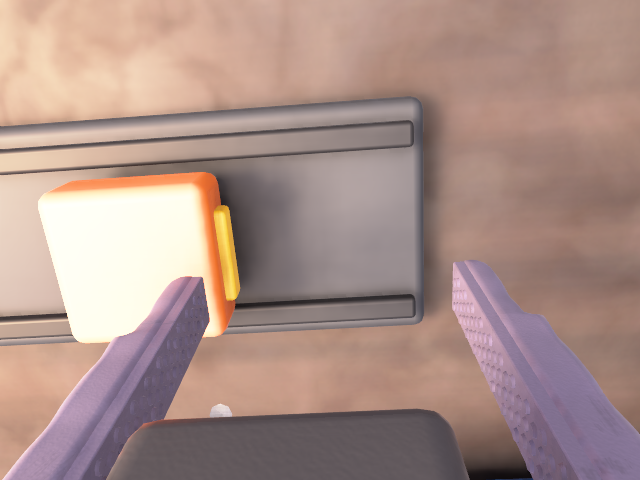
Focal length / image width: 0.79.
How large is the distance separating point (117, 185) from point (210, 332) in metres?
0.062

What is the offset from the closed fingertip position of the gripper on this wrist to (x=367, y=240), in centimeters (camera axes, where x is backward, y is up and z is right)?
(-4.5, 1.7, 1.7)

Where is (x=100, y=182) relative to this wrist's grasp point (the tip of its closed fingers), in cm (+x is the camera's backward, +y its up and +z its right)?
(-1.7, 3.8, -8.3)

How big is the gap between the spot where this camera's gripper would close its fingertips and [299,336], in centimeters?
8.2

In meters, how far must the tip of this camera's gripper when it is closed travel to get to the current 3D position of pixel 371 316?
0.056

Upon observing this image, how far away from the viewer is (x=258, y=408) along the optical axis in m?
0.258

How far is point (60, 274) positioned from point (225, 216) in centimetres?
6.3

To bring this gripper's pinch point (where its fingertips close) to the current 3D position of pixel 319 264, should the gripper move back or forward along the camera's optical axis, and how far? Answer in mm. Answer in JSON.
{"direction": "forward", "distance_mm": 49}

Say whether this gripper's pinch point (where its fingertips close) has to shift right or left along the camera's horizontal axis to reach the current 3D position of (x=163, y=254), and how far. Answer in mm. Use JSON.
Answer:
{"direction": "left", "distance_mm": 58}

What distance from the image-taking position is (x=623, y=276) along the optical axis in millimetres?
228

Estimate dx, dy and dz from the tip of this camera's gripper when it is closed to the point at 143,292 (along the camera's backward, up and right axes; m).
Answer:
(-0.016, -0.002, -0.067)

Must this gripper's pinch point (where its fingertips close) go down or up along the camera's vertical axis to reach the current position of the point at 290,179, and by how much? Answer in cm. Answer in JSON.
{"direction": "up", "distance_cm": 4.2}

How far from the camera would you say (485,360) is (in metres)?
0.130

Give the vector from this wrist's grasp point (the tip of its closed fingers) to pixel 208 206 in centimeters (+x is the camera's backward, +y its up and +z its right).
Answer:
(-0.8, 2.9, -4.1)

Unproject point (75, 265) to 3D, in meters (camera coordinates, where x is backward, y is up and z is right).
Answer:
(-0.180, -0.009, -0.087)

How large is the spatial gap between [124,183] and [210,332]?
62mm

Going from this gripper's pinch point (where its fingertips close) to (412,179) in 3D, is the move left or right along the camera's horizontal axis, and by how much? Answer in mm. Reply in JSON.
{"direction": "right", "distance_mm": 34}

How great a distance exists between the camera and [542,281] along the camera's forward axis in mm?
230

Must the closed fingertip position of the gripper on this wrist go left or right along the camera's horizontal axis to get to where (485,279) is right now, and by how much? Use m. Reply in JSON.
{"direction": "right", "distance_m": 0.045}

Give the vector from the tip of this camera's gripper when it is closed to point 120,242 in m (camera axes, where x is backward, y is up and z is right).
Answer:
(-0.009, 0.016, -0.072)
